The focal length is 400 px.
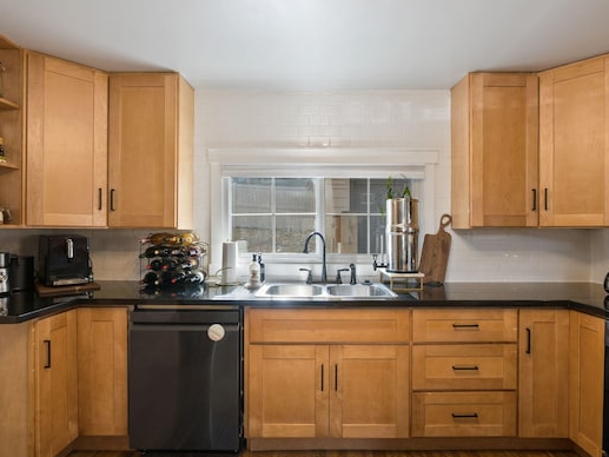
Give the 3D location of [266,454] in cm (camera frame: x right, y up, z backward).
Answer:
(-20, -125, -226)

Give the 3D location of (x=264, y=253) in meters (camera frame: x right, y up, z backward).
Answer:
(-0.29, -0.19, -3.02)

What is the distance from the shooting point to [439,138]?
285cm

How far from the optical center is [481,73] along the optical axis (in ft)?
8.19

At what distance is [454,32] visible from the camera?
2.02 metres

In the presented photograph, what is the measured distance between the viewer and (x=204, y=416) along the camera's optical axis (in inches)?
86.0

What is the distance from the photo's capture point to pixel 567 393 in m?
2.14

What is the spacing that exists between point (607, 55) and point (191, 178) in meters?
2.66

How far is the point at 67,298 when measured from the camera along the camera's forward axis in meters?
2.26

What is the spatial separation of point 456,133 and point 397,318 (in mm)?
1375

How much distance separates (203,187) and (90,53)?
1.04 metres

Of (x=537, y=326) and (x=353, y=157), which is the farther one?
(x=353, y=157)

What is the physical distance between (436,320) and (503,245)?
1030 millimetres

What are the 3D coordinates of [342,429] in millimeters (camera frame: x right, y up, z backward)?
(208, -1093, -2202)

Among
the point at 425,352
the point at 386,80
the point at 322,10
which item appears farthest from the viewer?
the point at 386,80

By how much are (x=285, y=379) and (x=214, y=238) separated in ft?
3.86

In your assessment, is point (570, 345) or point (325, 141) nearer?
point (570, 345)

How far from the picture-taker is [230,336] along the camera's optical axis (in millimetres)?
2172

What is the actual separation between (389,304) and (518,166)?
48.5 inches

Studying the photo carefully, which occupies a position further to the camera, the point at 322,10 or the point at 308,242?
the point at 308,242

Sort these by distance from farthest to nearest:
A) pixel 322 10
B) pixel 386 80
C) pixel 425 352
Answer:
pixel 386 80 → pixel 425 352 → pixel 322 10

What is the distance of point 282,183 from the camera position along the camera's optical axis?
3026 millimetres

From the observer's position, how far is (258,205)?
9.98 ft
